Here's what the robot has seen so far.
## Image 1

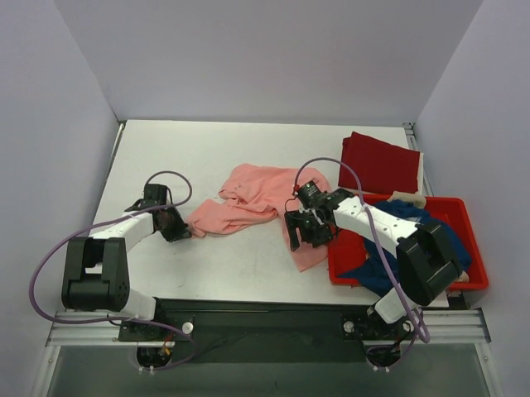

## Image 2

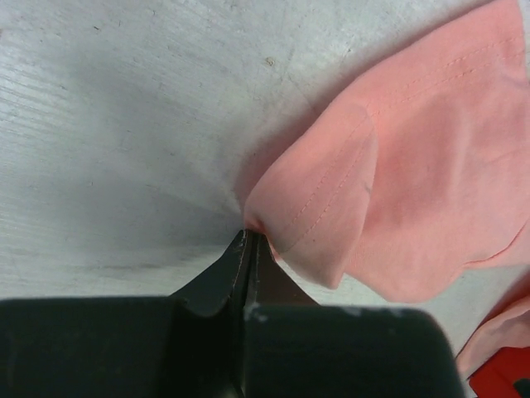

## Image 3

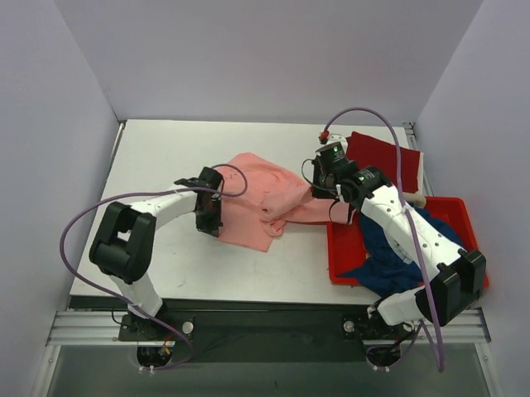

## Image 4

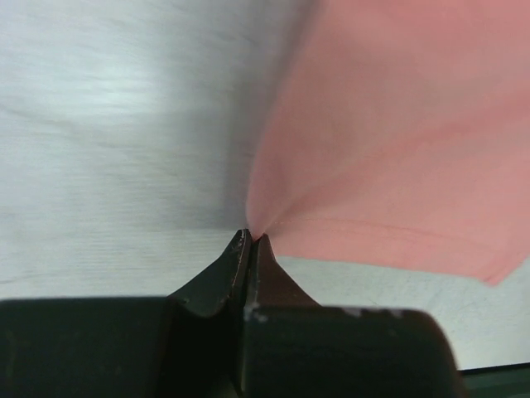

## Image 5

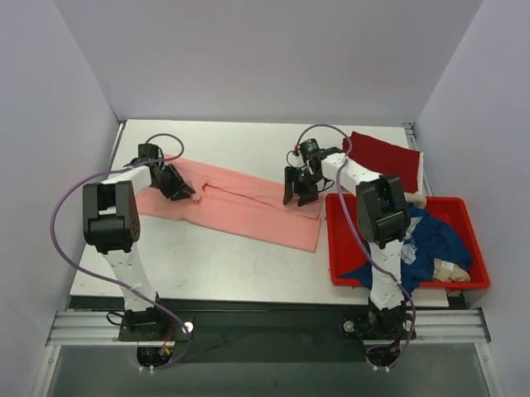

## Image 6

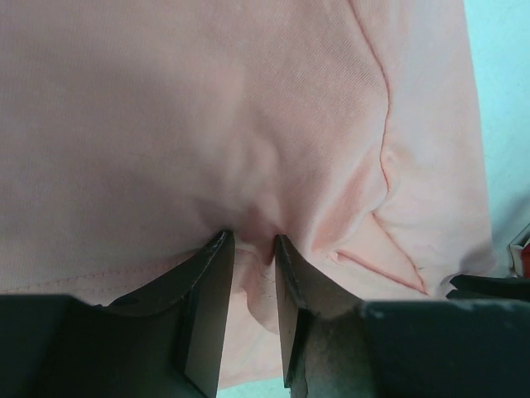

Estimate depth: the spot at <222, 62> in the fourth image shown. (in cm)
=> 10.7
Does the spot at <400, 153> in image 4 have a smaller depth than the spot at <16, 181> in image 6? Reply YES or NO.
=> NO.
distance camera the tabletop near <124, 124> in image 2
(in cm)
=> 10.6
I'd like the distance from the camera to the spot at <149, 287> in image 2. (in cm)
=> 14.7
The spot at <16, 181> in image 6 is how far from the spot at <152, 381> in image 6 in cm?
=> 7.8
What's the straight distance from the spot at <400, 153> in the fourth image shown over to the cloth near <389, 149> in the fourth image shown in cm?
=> 0.6
